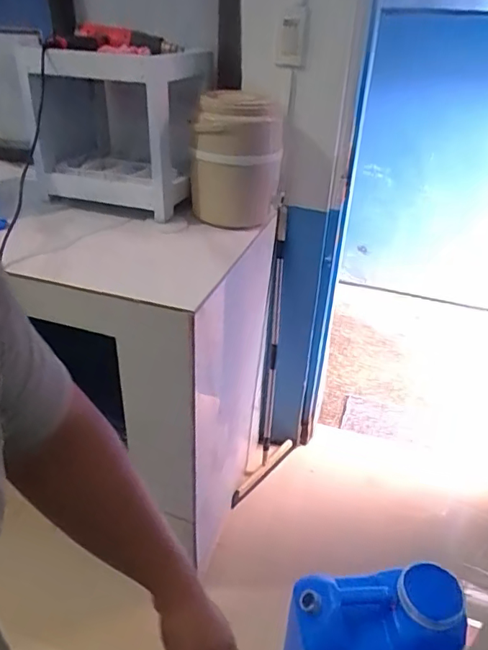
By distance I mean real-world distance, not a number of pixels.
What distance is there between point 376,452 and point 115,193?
1.428m

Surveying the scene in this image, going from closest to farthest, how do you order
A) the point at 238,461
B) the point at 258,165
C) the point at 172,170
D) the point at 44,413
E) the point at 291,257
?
the point at 44,413 → the point at 258,165 → the point at 172,170 → the point at 291,257 → the point at 238,461

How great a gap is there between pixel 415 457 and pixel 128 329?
1495 millimetres

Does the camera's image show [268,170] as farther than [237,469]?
No

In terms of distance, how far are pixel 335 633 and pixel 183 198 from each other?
1.013 metres

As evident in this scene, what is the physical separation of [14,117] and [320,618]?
1544 mm

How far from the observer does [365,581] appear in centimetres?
99.2

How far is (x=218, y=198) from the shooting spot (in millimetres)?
1193

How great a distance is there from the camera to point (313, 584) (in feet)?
3.181

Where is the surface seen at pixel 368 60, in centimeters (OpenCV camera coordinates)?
(31.4, -66.8, 126.7)

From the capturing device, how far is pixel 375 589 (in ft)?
3.197

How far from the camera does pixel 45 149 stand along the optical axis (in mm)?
1278

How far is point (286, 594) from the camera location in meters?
1.373

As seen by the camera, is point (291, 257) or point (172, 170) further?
point (291, 257)

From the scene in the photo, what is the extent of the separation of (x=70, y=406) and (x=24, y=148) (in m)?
1.361

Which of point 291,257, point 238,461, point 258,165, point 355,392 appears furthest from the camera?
point 355,392

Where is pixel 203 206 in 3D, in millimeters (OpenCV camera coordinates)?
(-99, -287, 1216)

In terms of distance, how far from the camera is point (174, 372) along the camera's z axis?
1015mm

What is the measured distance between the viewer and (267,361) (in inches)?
62.66

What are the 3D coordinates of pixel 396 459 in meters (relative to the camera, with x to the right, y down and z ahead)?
(0.612, 0.539, 2.014)

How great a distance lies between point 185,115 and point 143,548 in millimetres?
957

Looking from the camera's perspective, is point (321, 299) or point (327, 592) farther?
point (321, 299)

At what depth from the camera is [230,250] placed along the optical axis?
117.3 cm
